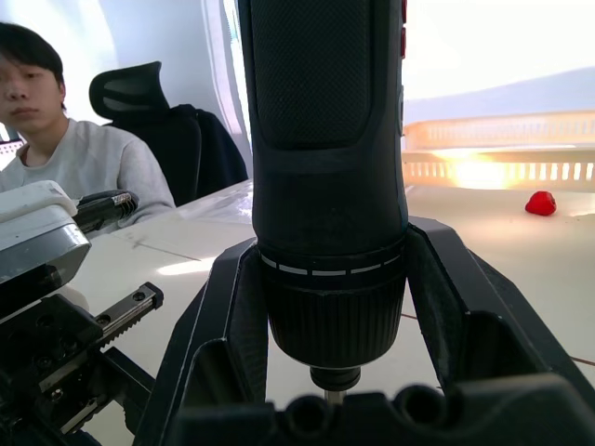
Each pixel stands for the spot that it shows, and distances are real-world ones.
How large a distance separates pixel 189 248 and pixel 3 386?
37.2cm

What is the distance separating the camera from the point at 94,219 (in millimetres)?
135

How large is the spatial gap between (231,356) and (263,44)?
0.058 meters

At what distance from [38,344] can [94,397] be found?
3.1 cm

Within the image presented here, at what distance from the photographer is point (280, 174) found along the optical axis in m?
0.076

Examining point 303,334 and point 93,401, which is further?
point 93,401

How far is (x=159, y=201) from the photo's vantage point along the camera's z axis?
0.884 m

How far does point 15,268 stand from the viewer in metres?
0.092

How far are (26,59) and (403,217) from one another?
1025mm

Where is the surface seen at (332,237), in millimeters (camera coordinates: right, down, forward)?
(7, 4, 76)

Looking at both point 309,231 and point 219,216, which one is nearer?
point 309,231

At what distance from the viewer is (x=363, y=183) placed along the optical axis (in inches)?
2.89

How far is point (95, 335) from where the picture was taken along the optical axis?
129 mm

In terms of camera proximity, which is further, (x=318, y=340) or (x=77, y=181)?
(x=77, y=181)

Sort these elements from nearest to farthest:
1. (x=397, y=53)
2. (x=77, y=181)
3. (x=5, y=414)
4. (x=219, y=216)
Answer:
(x=397, y=53), (x=5, y=414), (x=219, y=216), (x=77, y=181)

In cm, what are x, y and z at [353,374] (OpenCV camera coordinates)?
(1.5, 4.1, 9.7)

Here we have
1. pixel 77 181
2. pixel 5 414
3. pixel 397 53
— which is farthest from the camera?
pixel 77 181

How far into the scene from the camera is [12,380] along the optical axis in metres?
0.112

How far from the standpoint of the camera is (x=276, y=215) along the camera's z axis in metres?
0.080

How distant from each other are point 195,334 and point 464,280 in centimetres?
4.8

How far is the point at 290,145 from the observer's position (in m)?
0.074

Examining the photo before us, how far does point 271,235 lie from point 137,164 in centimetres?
90.1

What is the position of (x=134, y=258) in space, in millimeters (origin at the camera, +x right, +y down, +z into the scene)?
(-208, 49, 461)
